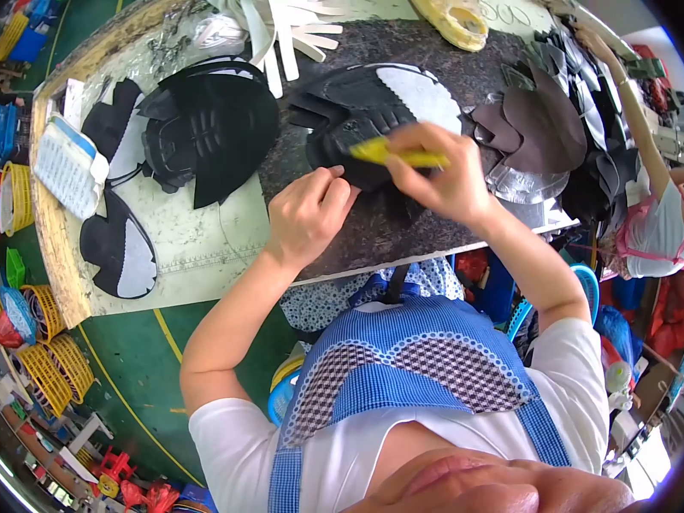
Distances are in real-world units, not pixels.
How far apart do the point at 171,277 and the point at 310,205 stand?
0.923 ft

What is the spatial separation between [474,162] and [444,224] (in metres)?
0.140

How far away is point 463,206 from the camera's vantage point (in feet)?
0.791

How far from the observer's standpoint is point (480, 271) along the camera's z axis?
0.897 m

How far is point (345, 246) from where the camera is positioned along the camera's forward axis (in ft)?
1.138

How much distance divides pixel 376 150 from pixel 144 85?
0.389m

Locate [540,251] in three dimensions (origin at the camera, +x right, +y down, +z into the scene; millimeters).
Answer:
(241, -5, 252)

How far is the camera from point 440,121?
0.954 feet

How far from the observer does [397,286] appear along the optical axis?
436 millimetres

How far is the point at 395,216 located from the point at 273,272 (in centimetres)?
17.1

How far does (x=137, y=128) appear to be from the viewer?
0.917 feet

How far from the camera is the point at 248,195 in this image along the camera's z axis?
339 mm

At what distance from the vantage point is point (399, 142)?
24.0 centimetres

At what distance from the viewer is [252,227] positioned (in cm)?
35.2

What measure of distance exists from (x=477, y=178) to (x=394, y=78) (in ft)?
0.547

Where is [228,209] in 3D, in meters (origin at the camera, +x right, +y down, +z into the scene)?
(-0.159, -0.067, 0.344)

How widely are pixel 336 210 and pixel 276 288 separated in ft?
0.409

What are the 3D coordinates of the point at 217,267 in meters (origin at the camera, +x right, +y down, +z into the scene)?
(-0.185, 0.017, 0.363)
